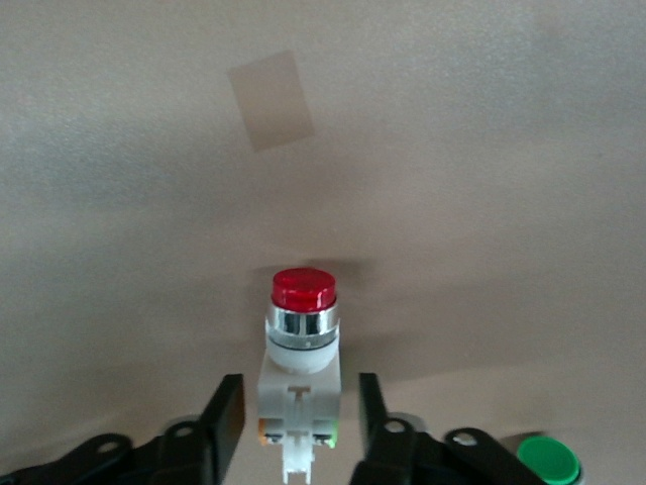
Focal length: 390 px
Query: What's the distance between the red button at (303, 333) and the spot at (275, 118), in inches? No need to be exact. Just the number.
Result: 3
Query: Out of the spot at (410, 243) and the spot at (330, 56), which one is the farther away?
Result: spot at (410, 243)
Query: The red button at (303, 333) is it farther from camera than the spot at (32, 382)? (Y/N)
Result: N.
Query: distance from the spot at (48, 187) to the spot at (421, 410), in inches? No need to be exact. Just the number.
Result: 7
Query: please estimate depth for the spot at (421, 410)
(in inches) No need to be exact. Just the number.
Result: 7
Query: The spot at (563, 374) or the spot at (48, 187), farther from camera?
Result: spot at (563, 374)
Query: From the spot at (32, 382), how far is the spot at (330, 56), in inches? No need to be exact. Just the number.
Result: 8
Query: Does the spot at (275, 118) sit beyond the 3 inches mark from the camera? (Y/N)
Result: Y.
